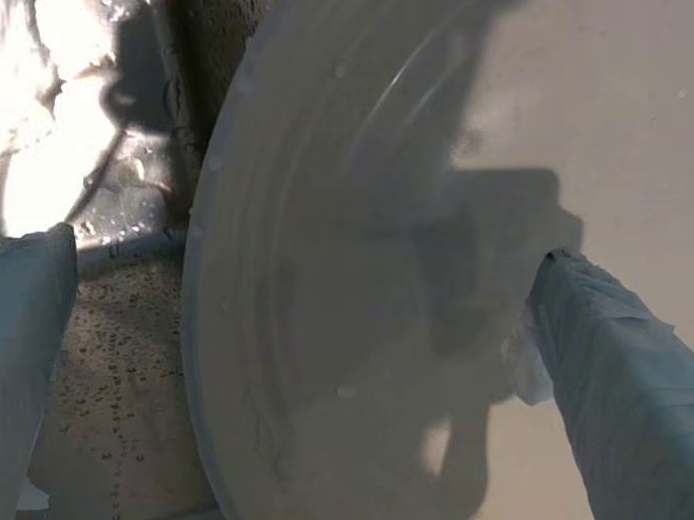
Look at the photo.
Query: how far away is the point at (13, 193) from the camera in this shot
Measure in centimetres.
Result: About 31.2 centimetres.
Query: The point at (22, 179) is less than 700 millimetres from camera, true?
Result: yes
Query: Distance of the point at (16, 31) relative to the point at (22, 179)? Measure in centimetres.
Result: 7.0 centimetres or so.
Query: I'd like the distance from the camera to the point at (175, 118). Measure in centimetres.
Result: Estimated at 33.1 centimetres.
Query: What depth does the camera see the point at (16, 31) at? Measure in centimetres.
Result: Depth: 29.6 centimetres.
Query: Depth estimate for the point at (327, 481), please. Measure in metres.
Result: About 0.156 metres.
